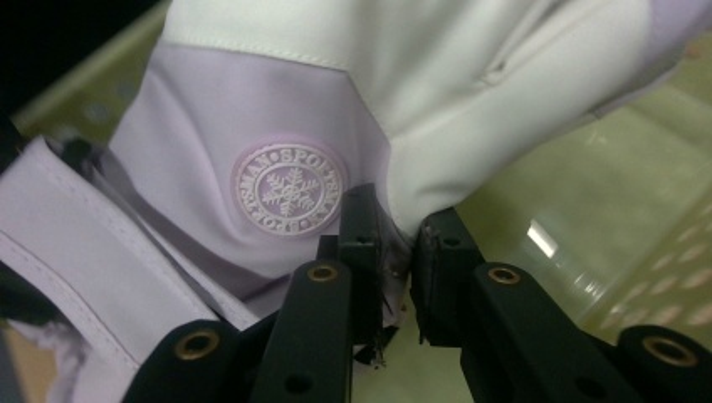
Figure out whether pixel (489, 311) or pixel (256, 284) is nearer the camera.
Answer:
pixel (489, 311)
Tell me the distance between the camera and pixel (670, 198). [mm]
Answer:
158 millimetres
Tell me the distance between the camera and pixel (672, 96). [mm]
Answer:
174 millimetres
Determine whether pixel (655, 323) is positioned at a distance of less than 300 millimetres from the camera. Reply YES or NO.
Answer:
YES
Estimate the camera's range to pixel (596, 289). [mm]
Answer:
151 millimetres
Depth reading at pixel (111, 88), in mm?
Answer:
154 millimetres
